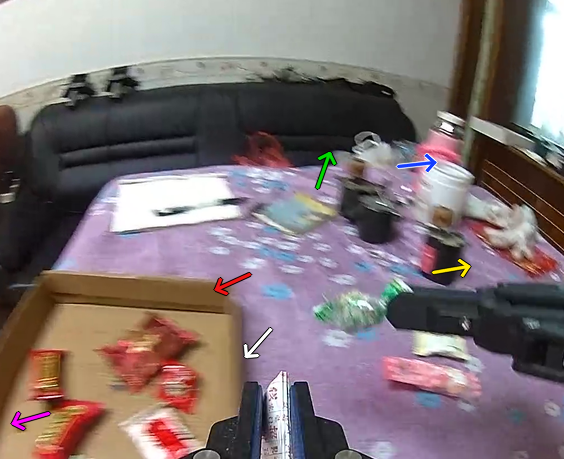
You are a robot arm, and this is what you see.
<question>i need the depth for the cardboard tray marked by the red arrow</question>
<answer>316mm.</answer>
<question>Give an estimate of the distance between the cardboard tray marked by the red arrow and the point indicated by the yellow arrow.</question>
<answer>364mm.</answer>
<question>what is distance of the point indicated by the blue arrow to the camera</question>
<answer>536mm.</answer>
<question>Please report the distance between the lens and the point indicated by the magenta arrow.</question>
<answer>176mm.</answer>
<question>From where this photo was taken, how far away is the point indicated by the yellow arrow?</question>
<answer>452mm.</answer>
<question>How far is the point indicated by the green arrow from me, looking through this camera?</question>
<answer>1504mm.</answer>
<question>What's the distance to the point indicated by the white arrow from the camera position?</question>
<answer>287mm.</answer>
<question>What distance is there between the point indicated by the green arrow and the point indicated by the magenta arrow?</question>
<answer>1476mm.</answer>
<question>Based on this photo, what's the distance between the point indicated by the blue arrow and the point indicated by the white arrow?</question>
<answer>447mm.</answer>
